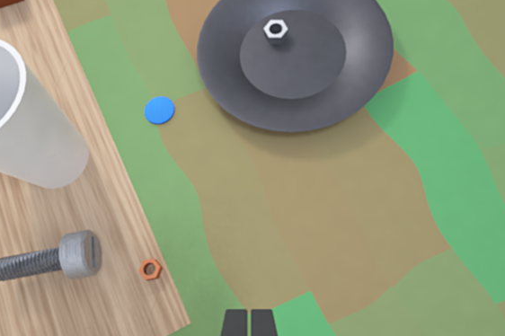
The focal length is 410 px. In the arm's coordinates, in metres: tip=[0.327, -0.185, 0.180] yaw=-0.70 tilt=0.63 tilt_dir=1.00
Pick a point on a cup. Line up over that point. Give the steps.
Cup: at (27, 127)
Spot straight below the gripper: (266, 330)
Error right in the image ≈ -0.128 m
Error up in the image ≈ 0.108 m
Image right, in the arm's axes = (cos(yaw), sin(yaw)) = (cos(-0.70), sin(-0.70)) = (0.765, -0.644)
Image up, in the arm's axes = (-sin(yaw), cos(yaw)) = (0.644, 0.765)
Move = error right × image right + error up × image up = -0.128 × (0.765, -0.644) + 0.108 × (0.644, 0.765) = (-0.028, 0.165) m
Target = tip + move = (0.327, -0.185) + (-0.028, 0.165) = (0.299, -0.020) m
Length of the move = √((-0.028)² + 0.165²) = 0.167 m
Lined up already (within 0.02 m)? 0.167 ≥ 0.02, so no
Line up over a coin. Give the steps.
Coin: at (159, 110)
Spot straight below the gripper: (266, 330)
Error right in the image ≈ -0.080 m
Error up in the image ≈ 0.159 m
Image right, in the arm's axes = (cos(yaw), sin(yaw)) = (cos(-0.70), sin(-0.70)) = (0.765, -0.644)
Image up, in the arm's axes = (-sin(yaw), cos(yaw)) = (0.644, 0.765)
Move = error right × image right + error up × image up = -0.080 × (0.765, -0.644) + 0.159 × (0.644, 0.765) = (0.041, 0.173) m
Target = tip + move = (0.327, -0.185) + (0.041, 0.173) = (0.368, -0.012) m
Length of the move = √(0.041² + 0.173²) = 0.178 m
Lined up already (within 0.02 m)? 0.178 ≥ 0.02, so no
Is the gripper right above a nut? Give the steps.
Nut: at (145, 267)
Spot straight below the gripper: (266, 330)
Error right in the image ≈ -0.080 m
Error up in the image ≈ 0.040 m
Image right, in the arm's axes = (cos(yaw), sin(yaw)) = (cos(-0.70), sin(-0.70)) = (0.765, -0.644)
Image up, in the arm's axes = (-sin(yaw), cos(yaw)) = (0.644, 0.765)
Move = error right × image right + error up × image up = -0.080 × (0.765, -0.644) + 0.040 × (0.644, 0.765) = (-0.035, 0.082) m
Target = tip + move = (0.327, -0.185) + (-0.035, 0.082) = (0.292, -0.103) m
Length of the move = √((-0.035)² + 0.082²) = 0.089 m
Lined up (within 0.02 m)? 0.089 ≥ 0.02, so no
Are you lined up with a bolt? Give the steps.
Bolt: at (70, 256)
Spot straight below the gripper: (266, 330)
Error right in the image ≈ -0.120 m
Error up in the image ≈ 0.044 m
Image right, in the arm's axes = (cos(yaw), sin(yaw)) = (cos(-0.70), sin(-0.70)) = (0.765, -0.644)
Image up, in the arm's axes = (-sin(yaw), cos(yaw)) = (0.644, 0.765)
Move = error right × image right + error up × image up = -0.120 × (0.765, -0.644) + 0.044 × (0.644, 0.765) = (-0.063, 0.111) m
Target = tip + move = (0.327, -0.185) + (-0.063, 0.111) = (0.264, -0.074) m
Length of the move = √((-0.063)² + 0.111²) = 0.128 m
Lined up (within 0.02 m)? 0.128 ≥ 0.02, so no
